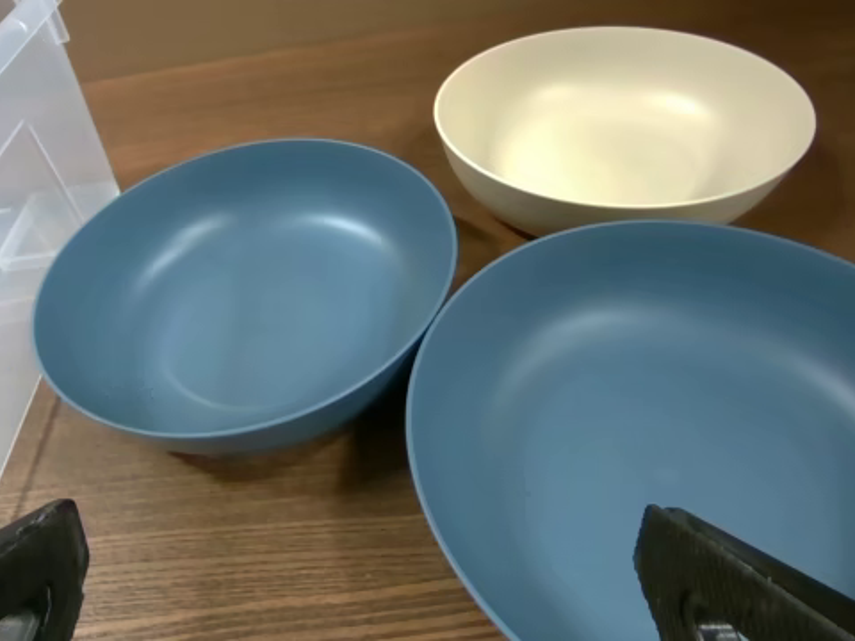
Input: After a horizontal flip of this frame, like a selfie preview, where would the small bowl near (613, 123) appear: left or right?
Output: Left
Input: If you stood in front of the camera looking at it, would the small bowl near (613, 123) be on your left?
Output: Yes
